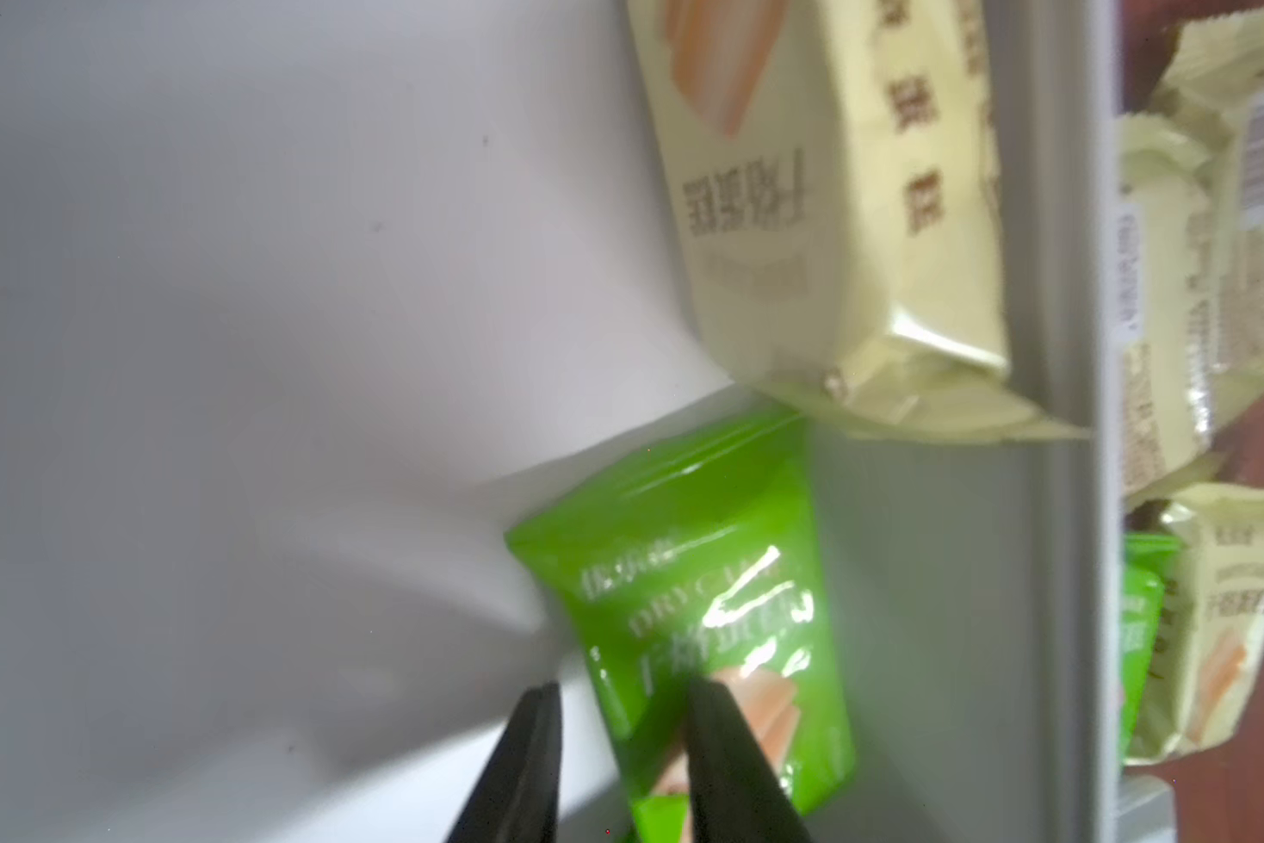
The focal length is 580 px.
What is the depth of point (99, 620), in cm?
7.8
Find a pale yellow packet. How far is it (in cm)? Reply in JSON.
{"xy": [1235, 528], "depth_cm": 14.9}
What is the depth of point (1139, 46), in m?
0.13
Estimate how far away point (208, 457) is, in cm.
7.9
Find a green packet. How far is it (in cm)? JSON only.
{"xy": [672, 553], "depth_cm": 9.0}
